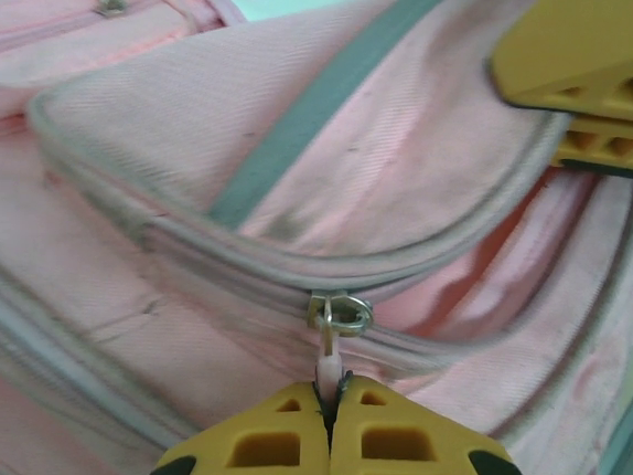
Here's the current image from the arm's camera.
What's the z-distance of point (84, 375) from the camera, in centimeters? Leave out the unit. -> 11.0
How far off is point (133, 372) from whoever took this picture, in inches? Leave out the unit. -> 4.4
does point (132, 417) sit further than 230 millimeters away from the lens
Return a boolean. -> false
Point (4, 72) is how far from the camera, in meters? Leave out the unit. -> 0.148
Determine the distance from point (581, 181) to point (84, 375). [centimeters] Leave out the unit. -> 16.2
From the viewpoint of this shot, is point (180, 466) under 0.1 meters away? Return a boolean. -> true
